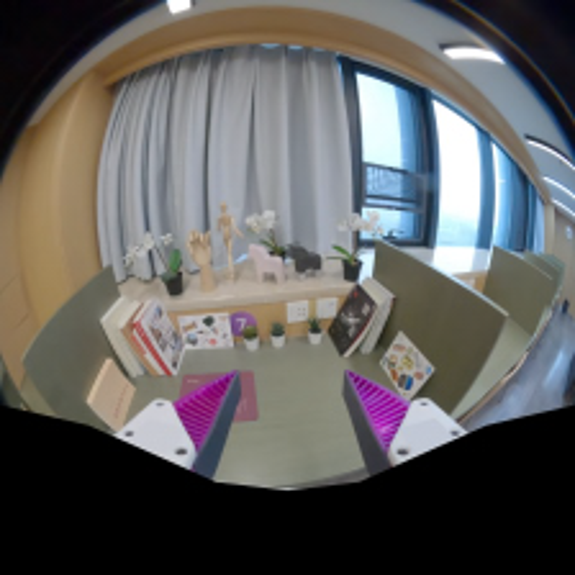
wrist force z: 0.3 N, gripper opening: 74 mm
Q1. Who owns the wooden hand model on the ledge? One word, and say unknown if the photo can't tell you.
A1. Unknown

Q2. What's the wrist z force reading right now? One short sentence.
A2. The wrist z force reads 0.3 N.

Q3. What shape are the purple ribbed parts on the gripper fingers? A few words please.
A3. Roughly triangular wedges

Q4. i need the depth for the green partition at (442,314)
No need to be exact.
A4. 50 centimeters

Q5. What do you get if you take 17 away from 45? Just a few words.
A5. Twenty-eight

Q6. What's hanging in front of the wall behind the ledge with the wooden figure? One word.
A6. Curtains

